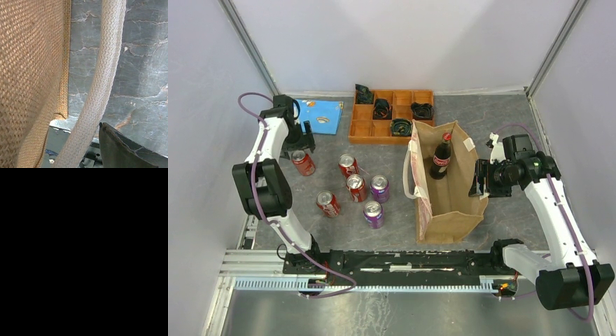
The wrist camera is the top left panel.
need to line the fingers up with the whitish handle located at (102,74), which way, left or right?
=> Right.
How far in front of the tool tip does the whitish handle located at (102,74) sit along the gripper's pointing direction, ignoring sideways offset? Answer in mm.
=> Around 11 millimeters.
